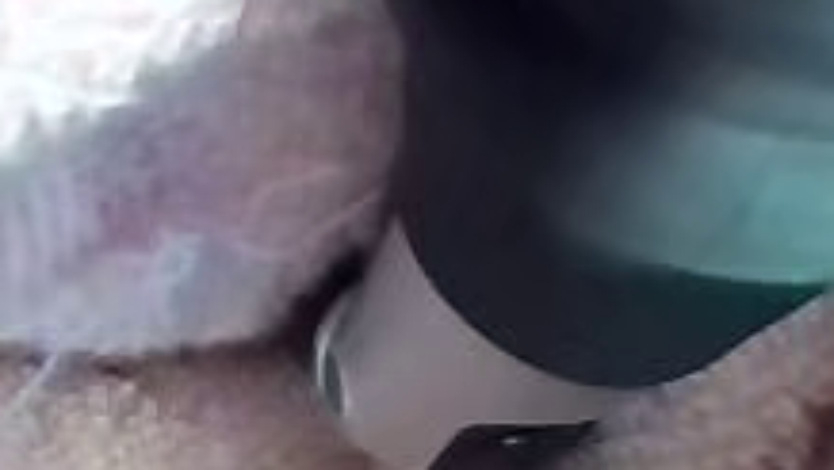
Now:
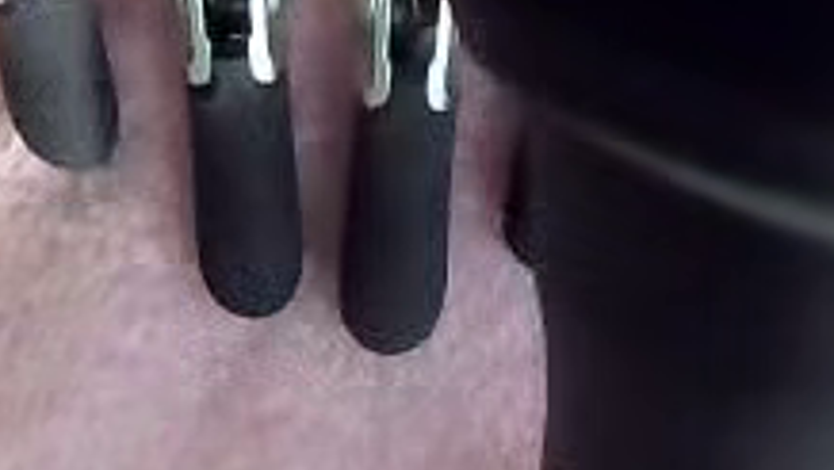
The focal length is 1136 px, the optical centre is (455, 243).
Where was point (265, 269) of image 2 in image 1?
moved
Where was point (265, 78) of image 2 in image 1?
moved
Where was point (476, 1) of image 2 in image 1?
on the gripper
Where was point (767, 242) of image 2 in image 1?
on the gripper
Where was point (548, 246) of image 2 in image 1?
on the gripper
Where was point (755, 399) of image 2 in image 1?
on the gripper
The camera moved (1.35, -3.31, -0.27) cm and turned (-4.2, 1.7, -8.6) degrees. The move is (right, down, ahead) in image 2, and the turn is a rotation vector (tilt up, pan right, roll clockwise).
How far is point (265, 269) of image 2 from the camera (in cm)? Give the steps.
In image 1: it moved, so can't triangulate
Estimated depth ≈ 15.1 cm
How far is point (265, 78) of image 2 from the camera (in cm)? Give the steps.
In image 1: it moved, so can't triangulate
Estimated depth ≈ 13.1 cm
